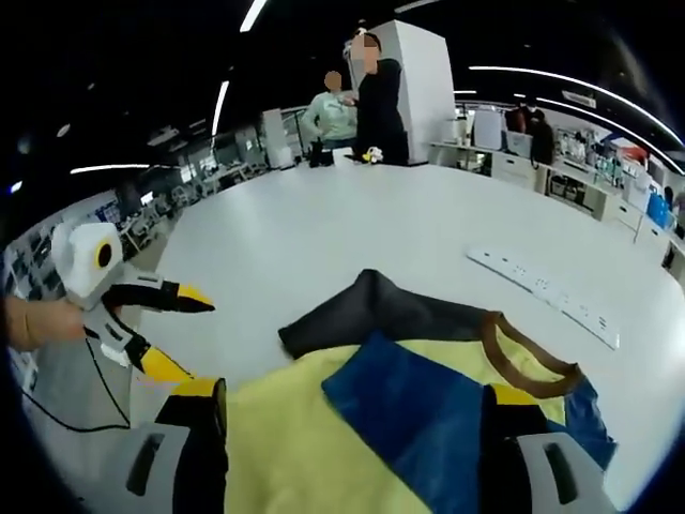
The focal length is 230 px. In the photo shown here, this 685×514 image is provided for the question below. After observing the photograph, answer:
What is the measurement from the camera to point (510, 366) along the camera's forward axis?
171 mm

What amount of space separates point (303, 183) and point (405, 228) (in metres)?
0.625

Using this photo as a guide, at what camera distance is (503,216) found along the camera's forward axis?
42.4 centimetres

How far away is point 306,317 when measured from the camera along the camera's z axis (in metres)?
0.252

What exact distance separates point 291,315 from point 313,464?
0.184 metres

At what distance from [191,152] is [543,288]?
19.719ft

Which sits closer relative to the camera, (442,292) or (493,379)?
(493,379)

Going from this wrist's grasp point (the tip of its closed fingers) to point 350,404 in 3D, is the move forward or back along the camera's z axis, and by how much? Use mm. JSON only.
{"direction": "forward", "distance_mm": 42}

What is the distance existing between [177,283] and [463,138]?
2664mm

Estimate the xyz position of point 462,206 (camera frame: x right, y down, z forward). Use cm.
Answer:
(27.4, -17.3, 48.5)

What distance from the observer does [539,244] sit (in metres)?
0.321

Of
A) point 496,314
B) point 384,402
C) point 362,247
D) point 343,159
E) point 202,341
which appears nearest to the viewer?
point 384,402

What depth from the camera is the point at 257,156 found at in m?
4.357

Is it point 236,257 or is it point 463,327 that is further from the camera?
point 236,257

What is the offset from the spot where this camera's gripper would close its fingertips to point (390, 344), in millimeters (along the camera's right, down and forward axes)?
(28, 11, 87)

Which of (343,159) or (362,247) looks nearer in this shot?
(362,247)

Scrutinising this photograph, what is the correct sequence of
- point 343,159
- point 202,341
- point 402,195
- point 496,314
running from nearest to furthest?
point 496,314 → point 202,341 → point 402,195 → point 343,159

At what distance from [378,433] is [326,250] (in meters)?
0.314

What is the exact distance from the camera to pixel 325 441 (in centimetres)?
14.6

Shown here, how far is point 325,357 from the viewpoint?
8.32 inches

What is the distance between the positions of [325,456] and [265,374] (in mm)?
107

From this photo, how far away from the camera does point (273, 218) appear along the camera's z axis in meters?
0.586

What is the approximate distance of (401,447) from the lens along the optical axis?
130mm

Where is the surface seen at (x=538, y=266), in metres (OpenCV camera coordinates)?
(0.310, -0.018, 0.278)

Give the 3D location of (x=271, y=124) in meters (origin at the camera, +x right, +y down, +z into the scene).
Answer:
(-1.806, -3.479, 4.091)

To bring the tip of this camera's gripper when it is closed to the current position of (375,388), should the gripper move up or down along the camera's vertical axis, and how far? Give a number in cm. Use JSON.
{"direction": "down", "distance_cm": 4.0}

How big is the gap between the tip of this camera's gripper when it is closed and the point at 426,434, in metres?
0.078
